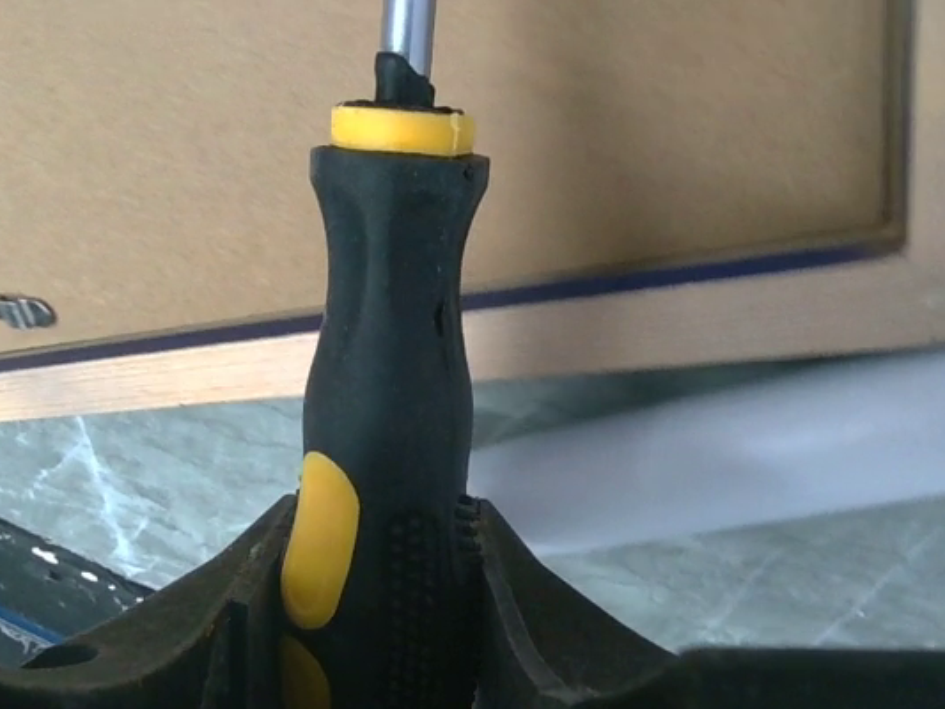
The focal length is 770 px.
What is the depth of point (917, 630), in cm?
17.4
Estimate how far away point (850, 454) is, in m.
0.121
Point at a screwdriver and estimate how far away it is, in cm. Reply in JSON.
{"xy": [378, 649], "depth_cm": 10.3}
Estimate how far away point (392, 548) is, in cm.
10.1
